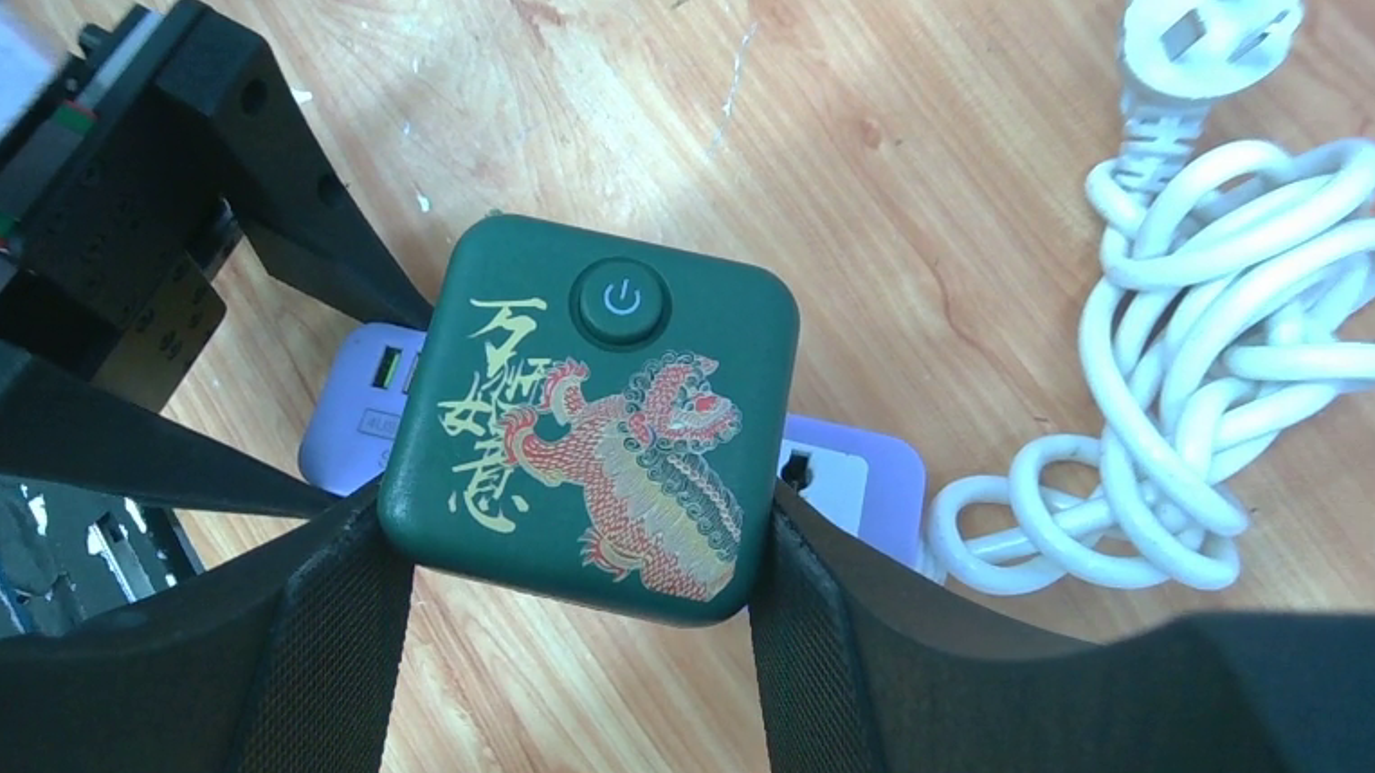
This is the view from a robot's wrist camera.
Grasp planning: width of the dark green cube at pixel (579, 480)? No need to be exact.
2 inches
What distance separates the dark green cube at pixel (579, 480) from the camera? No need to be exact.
4 inches
